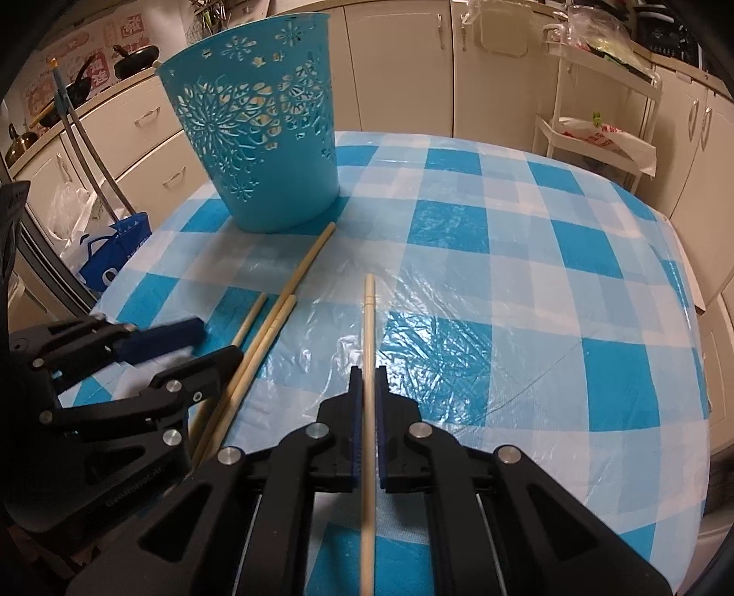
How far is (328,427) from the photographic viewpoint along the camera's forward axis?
0.257 ft

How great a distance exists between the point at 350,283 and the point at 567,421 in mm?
144

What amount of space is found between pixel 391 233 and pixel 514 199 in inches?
4.63

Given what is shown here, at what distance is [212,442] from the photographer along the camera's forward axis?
113 millimetres

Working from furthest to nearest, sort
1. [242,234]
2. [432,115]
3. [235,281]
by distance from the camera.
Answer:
[432,115]
[242,234]
[235,281]

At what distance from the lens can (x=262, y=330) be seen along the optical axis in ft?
0.497

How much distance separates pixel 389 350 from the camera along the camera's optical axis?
0.141m

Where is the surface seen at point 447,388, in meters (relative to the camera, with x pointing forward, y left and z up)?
(0.124, -0.036, -0.038)

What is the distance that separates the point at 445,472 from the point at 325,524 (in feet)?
0.226

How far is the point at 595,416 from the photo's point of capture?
9.9cm

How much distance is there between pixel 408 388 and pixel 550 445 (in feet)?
0.246

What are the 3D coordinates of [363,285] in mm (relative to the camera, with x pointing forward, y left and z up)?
(168, 4, 13)

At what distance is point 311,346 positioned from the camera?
14.6cm

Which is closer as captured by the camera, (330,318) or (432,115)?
(330,318)

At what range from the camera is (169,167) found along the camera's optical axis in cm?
89.9

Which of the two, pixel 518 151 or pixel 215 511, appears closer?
pixel 215 511

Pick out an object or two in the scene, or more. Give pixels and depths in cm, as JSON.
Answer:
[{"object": "single wooden chopstick", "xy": [369, 321], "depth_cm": 14.6}, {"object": "bench", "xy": [528, 275], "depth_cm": 15.8}, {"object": "turquoise plastic basket", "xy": [271, 138], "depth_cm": 14.6}, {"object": "loose chopsticks", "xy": [275, 317], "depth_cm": 15.8}]

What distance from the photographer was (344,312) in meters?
0.157
